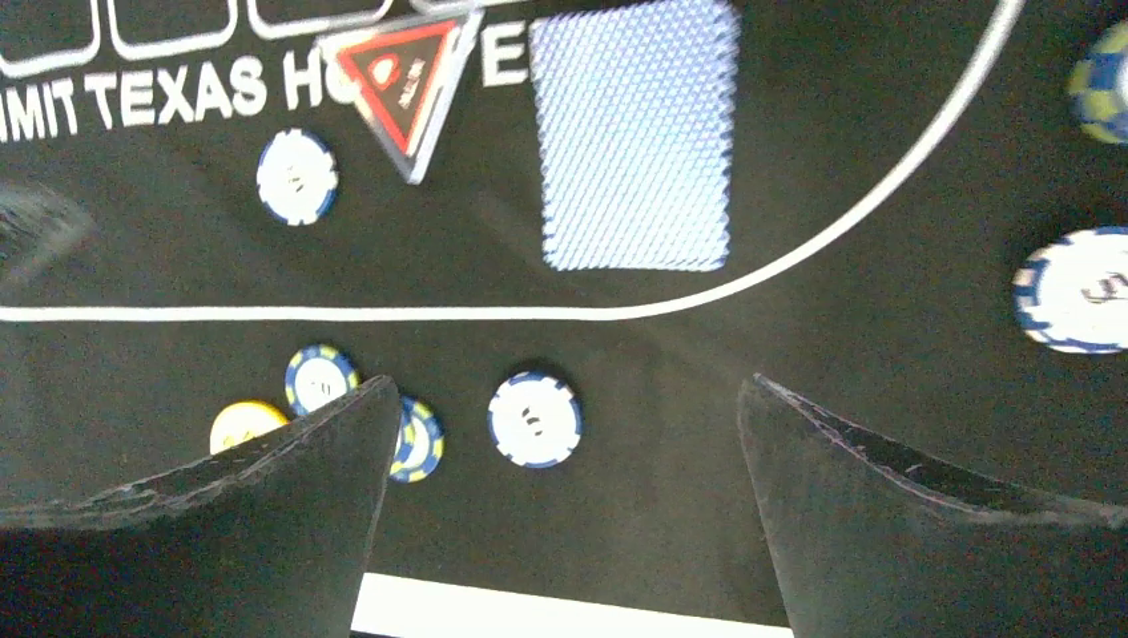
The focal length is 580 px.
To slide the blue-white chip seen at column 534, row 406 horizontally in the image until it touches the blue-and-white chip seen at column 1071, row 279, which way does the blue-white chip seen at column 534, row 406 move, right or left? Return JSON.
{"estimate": "right"}
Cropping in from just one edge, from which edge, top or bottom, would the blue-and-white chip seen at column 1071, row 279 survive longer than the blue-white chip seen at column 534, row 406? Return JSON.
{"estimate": "bottom"}
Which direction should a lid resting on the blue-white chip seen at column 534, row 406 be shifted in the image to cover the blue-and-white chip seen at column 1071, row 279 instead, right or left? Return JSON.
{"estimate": "right"}
